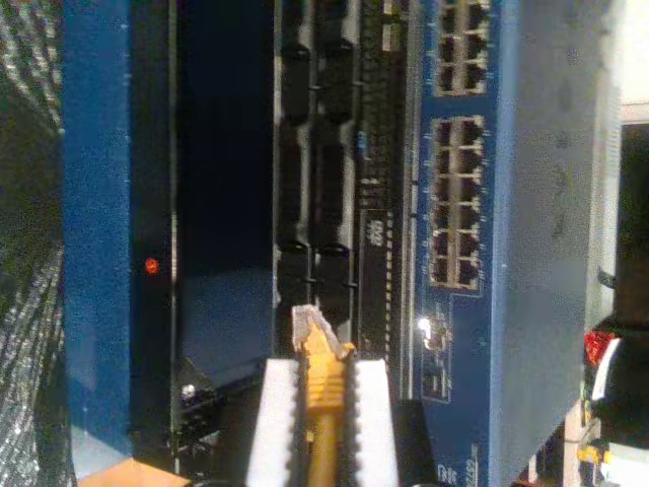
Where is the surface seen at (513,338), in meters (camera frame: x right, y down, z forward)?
(0.096, 0.051, 0.328)

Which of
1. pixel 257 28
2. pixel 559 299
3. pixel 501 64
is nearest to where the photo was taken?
pixel 501 64

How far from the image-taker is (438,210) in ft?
1.041

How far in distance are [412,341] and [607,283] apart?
0.552 meters

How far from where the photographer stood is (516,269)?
32.9cm

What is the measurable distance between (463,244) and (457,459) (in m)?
0.110

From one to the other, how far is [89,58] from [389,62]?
0.178 meters

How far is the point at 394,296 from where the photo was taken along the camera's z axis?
323 mm

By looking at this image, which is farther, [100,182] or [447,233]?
[100,182]

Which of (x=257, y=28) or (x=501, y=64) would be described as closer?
(x=501, y=64)

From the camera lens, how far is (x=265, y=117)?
14.17 inches

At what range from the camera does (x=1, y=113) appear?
30.7 cm

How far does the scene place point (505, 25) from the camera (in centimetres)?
29.6

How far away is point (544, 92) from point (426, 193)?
0.331 feet

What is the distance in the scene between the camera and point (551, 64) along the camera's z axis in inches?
14.42

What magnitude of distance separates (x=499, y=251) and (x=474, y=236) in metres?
0.014

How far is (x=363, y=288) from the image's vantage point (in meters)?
0.331

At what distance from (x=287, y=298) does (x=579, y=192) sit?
22.7 centimetres

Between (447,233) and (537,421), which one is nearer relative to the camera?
(447,233)

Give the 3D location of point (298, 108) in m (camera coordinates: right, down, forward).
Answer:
(-0.019, -0.075, 0.347)

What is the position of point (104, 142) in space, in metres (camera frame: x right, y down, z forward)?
(-0.136, -0.059, 0.373)

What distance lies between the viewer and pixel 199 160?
1.259 feet

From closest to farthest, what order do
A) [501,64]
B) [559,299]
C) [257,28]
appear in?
[501,64], [257,28], [559,299]
